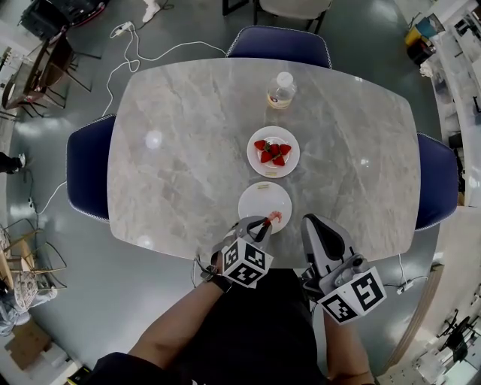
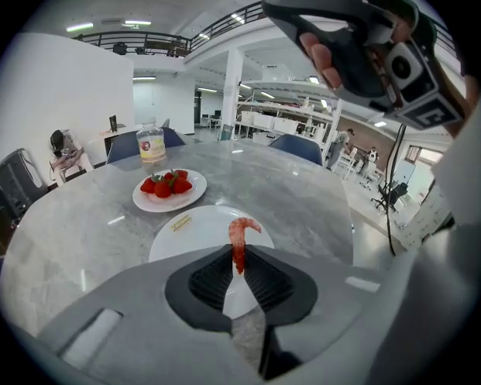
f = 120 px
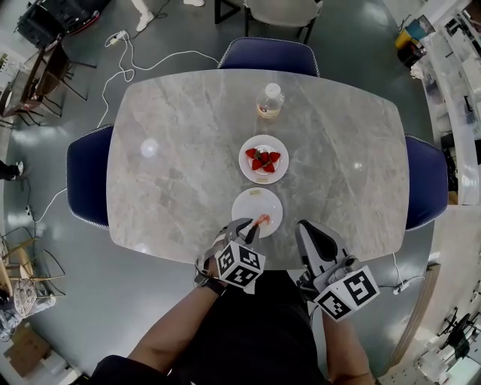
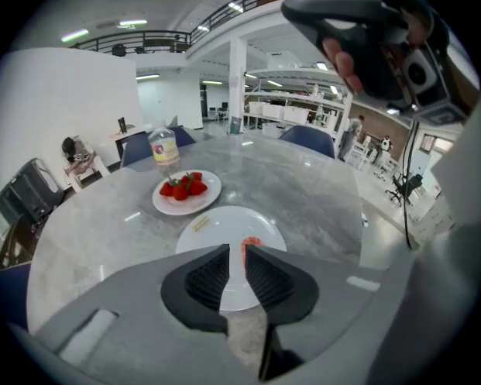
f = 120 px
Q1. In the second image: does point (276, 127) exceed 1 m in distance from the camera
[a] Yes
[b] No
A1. a

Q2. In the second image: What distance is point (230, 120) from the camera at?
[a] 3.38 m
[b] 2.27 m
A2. b

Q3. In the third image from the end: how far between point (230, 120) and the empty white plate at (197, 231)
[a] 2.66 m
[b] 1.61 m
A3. a

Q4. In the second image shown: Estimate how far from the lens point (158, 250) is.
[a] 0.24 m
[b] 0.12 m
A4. b

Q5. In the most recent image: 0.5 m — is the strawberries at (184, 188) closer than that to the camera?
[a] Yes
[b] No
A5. a

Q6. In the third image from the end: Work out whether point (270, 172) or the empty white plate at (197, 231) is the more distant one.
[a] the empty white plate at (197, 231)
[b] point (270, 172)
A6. b

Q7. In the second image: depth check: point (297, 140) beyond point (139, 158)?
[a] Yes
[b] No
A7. a

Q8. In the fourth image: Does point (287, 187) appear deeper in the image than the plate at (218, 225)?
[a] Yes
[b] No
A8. a

